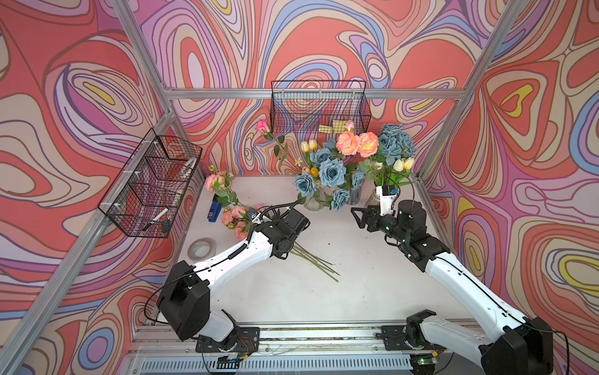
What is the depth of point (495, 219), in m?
0.791
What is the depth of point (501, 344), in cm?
39.4
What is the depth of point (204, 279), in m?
0.435
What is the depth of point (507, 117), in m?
0.747
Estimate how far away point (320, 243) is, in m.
0.977
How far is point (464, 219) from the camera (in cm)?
94.4
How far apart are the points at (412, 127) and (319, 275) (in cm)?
78.3
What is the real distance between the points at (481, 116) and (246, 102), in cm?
91.6
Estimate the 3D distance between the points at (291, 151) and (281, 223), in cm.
59.7
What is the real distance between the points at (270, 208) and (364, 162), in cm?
35.8
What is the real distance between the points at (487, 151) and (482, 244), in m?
0.342
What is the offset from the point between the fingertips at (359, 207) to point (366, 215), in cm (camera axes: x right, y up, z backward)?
-0.6, -1.7, 9.8
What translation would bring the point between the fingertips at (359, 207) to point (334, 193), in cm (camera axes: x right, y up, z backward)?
-9.0, 4.9, 1.4
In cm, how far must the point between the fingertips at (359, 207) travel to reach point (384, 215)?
11.0
